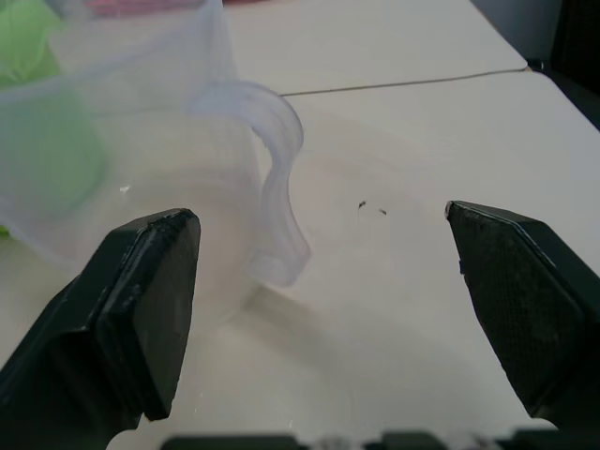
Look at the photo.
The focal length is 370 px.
Estimate how far from the lens the surface at [354, 242] is. -> about 6.3 inches
Measured from the camera, is the surface at [382, 317] farther than the surface at [123, 409]? -> yes
What distance is there between the surface at [528, 281] and the surface at [354, 242]? -> about 3.8 inches
Depth to the surface at [528, 281], please. -> about 2.6 inches
If I'm looking through this camera, how far away is the surface at [507, 216]? -> about 3.1 inches
